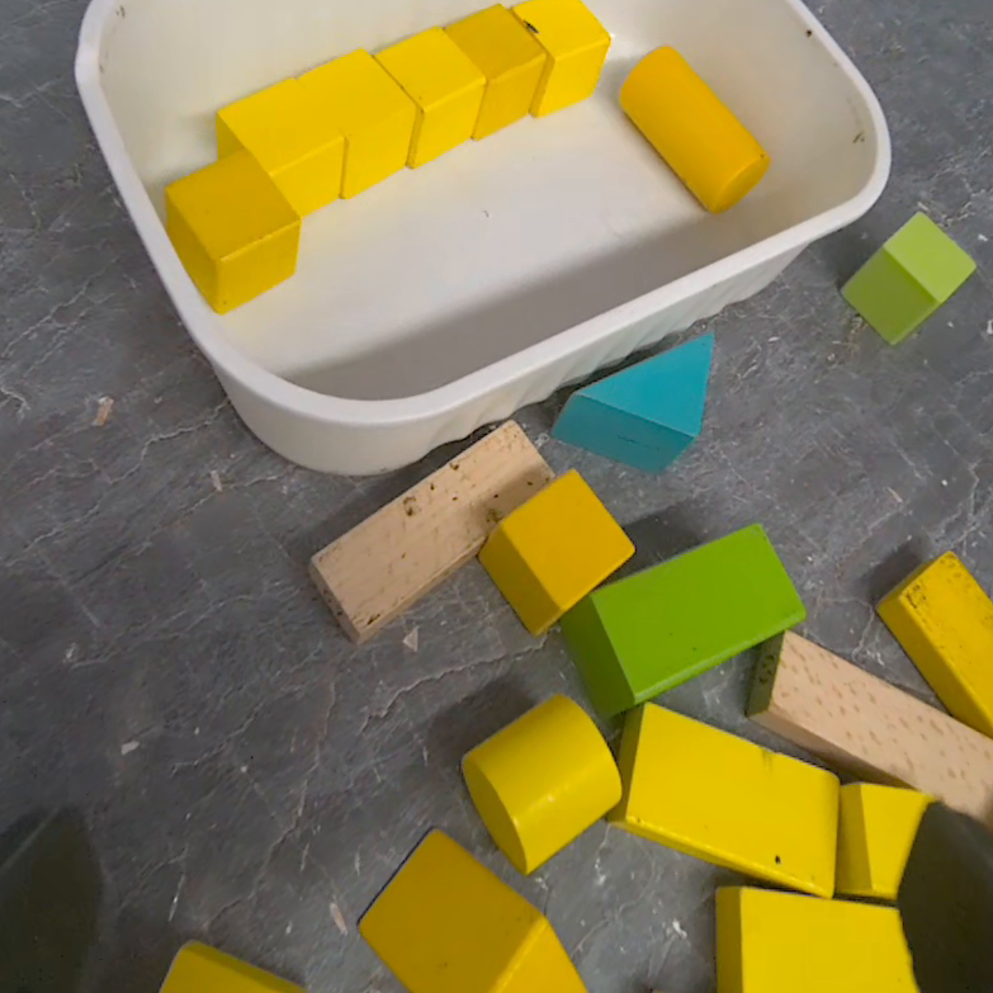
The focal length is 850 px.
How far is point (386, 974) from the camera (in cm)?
20.5
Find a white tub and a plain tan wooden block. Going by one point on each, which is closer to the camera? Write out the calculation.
White tub: pixel (534, 254), depth ≈ 31.2 cm
Plain tan wooden block: pixel (391, 559), depth ≈ 23.8 cm
Comparison: 23.8 < 31.2
Closer: plain tan wooden block
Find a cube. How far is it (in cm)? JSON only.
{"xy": [906, 280], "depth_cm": 32.0}
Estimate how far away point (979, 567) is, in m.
0.300
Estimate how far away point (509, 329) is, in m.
0.293
